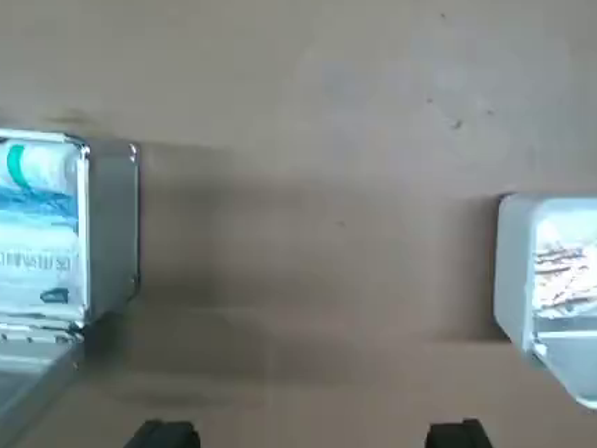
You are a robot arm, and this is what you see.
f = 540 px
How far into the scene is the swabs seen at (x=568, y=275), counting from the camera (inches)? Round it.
21 inches.
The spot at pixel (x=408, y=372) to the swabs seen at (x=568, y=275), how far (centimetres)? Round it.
20 centimetres.
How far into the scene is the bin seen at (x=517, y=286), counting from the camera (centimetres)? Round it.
46 centimetres.
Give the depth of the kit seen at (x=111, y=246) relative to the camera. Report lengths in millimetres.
502 millimetres.
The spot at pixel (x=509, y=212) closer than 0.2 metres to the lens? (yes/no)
No.
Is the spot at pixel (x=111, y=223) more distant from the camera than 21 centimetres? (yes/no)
Yes.
